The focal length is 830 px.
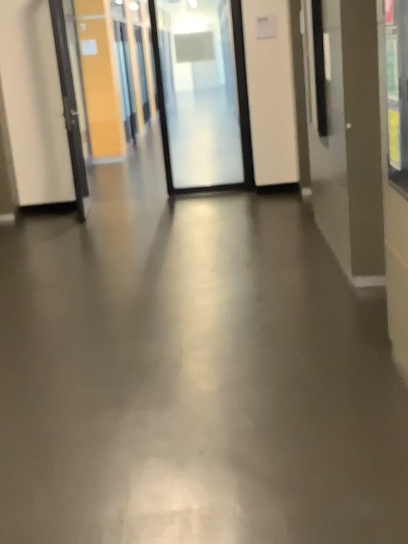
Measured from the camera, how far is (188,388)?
391cm

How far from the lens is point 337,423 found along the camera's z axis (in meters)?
3.44

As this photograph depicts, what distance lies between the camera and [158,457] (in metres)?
3.29

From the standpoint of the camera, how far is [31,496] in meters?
3.09

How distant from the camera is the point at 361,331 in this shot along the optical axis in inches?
176

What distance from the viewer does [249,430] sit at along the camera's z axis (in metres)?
3.44

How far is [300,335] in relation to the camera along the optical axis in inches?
176

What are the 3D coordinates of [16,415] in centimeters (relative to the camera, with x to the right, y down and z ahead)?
(-85, 65, 378)

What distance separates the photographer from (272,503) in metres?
2.91

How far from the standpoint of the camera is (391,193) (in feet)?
12.0
